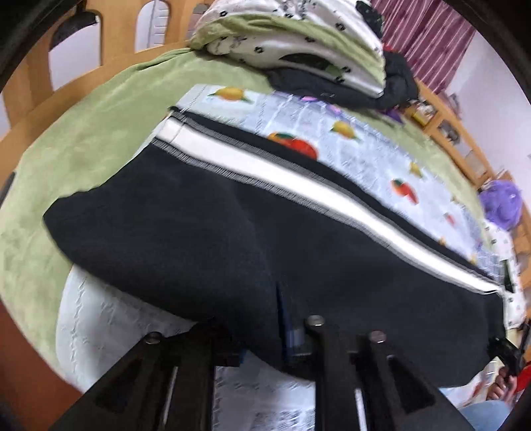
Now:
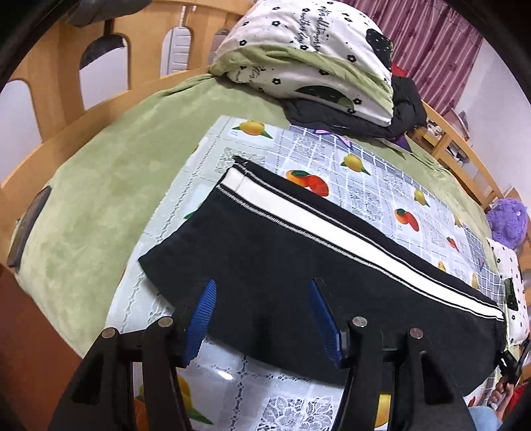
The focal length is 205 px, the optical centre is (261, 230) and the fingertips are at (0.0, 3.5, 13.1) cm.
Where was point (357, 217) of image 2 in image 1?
[350, 181]
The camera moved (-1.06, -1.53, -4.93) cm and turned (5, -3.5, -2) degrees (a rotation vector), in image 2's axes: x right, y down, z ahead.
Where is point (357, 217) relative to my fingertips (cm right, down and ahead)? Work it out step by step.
Match in image 1: (350, 181)
Lens distortion: too large to triangulate
Depth ≈ 29.2 cm
Right of the camera ≈ 14.9 cm
Down from the camera ≈ -2.0 cm
From the fingertips = (right, down, depth) - fingertips = (14.9, -2.0, 29.2) - (0.0, 3.5, 13.1) = (14.9, -5.5, 16.1) cm
Between the fingers? no
